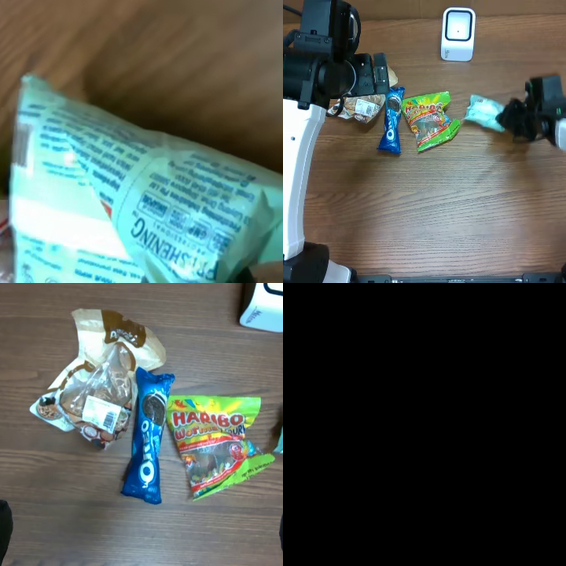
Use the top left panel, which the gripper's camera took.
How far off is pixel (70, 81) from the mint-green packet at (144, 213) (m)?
0.118 meters
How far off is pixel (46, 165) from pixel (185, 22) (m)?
0.071 meters
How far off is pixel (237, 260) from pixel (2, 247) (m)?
0.162 meters
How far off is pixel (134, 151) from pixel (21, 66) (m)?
0.138 meters
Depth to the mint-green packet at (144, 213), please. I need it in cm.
8.0 centimeters
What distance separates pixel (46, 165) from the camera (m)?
0.107 meters
